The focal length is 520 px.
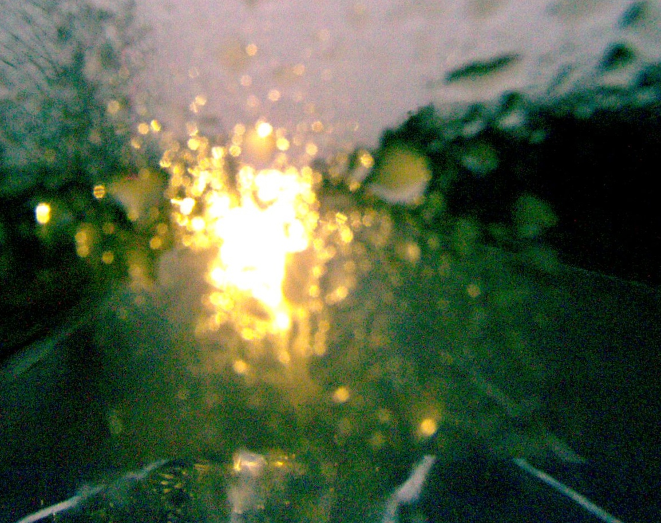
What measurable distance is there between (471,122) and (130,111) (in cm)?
1843

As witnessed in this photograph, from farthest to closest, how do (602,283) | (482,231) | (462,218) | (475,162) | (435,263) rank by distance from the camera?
(475,162) > (462,218) > (482,231) > (435,263) > (602,283)

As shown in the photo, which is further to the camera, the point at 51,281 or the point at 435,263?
the point at 435,263

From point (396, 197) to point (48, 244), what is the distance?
2779cm

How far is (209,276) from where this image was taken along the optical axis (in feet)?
32.5

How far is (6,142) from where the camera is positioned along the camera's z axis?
6596 centimetres

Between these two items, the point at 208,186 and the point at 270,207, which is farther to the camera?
the point at 208,186

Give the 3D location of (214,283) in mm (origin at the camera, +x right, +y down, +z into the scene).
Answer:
(-2120, 392, 9299)

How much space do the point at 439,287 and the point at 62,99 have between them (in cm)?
2389

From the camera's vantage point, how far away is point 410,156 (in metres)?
40.2

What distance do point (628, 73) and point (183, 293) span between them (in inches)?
621

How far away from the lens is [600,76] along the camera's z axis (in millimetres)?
16523

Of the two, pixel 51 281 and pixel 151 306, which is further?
pixel 51 281

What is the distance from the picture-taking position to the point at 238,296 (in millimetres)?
8087

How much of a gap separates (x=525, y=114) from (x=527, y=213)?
11.7 metres

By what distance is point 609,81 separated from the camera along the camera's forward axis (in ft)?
54.8

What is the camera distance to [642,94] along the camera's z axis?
15.8 m

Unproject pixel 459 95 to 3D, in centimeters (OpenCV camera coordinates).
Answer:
(754, -989, 3151)

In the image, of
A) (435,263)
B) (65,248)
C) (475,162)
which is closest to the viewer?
(435,263)

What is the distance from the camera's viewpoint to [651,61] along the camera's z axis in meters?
15.7

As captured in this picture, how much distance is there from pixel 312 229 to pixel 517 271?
11496 mm

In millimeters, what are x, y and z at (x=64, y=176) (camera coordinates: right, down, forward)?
(-13376, -4173, 24316)

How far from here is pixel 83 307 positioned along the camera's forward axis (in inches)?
298
